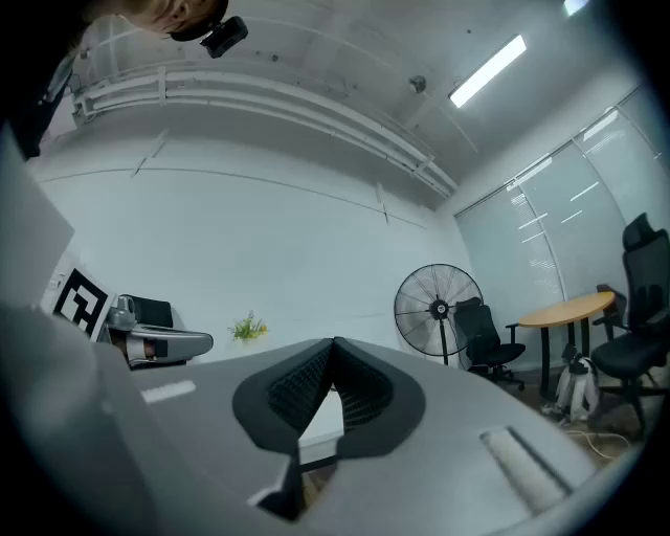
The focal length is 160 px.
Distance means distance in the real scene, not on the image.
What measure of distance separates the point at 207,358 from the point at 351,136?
2078mm

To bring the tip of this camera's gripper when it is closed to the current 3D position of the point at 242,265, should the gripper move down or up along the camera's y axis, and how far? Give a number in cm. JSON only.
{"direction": "up", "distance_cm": 4.3}

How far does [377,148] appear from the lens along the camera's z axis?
1434 millimetres

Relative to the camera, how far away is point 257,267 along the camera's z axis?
92.2cm

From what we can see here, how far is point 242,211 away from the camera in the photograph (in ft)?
3.234

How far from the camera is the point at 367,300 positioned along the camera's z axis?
1.200 meters

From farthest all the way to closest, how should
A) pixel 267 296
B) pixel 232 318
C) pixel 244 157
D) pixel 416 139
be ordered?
pixel 416 139 > pixel 244 157 > pixel 267 296 > pixel 232 318

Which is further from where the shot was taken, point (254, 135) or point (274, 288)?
point (254, 135)

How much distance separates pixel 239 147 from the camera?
3.816 feet

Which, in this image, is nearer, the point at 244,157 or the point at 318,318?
the point at 318,318

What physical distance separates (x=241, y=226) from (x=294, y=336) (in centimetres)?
79.0

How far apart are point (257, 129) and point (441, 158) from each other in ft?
9.334

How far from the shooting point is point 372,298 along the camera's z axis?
1225 millimetres

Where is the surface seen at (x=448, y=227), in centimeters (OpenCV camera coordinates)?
(174.5, -56.0, 212.2)

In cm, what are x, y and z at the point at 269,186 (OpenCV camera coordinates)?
(-53.7, -62.4, 115.4)

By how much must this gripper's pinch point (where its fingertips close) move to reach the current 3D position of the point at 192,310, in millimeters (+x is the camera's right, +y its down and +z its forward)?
(-777, 201, 562)

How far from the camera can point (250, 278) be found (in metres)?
0.882

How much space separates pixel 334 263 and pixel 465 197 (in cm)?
228.9

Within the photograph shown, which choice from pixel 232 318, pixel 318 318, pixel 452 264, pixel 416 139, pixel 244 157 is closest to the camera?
pixel 232 318

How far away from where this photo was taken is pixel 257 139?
1289mm

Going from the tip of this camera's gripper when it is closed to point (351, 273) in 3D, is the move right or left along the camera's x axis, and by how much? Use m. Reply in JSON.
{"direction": "right", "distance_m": 0.125}

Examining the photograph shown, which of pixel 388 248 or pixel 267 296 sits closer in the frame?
pixel 267 296

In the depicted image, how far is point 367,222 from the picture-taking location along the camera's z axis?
4.935 ft

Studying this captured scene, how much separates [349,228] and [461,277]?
105.5cm

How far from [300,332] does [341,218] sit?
0.979m

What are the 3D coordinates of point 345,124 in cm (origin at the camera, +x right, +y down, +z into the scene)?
(9.6, -133.5, 121.9)

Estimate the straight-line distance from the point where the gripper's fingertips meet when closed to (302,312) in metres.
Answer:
0.908
